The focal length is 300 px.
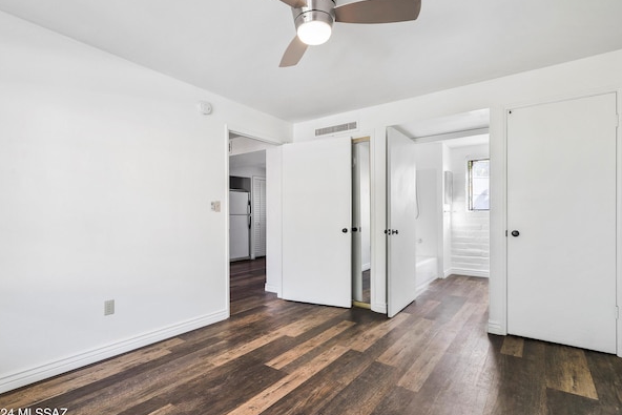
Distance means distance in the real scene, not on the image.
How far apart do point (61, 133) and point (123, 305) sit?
141 cm

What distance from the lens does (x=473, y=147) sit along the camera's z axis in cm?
548

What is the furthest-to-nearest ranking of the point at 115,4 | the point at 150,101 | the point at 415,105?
the point at 415,105, the point at 150,101, the point at 115,4

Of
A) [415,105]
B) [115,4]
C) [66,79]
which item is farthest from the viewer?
[415,105]

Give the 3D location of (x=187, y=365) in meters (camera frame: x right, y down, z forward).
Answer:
(-0.94, 1.20, 2.30)

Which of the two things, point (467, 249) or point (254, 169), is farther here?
point (254, 169)

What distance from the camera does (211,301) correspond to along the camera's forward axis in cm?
319

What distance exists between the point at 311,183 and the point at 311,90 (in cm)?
114

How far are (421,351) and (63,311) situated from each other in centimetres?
276

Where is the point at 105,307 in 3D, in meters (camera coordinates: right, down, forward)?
(-1.63, 0.79, 2.41)

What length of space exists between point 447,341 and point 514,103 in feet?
7.33

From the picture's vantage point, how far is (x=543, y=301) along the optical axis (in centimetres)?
264

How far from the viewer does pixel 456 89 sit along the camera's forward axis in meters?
3.06

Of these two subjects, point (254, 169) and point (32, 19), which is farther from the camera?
point (254, 169)

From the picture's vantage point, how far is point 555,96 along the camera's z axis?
2.59m

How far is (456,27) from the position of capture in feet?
6.75

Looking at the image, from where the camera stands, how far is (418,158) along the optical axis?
17.8 feet

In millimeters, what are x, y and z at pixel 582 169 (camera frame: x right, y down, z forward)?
(2234, -311, 2484)

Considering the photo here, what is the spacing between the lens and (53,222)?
2173 mm

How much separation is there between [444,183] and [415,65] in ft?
10.2

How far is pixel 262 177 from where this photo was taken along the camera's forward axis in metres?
7.91

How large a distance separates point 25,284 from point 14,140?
3.16ft

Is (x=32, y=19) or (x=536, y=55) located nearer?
(x=32, y=19)
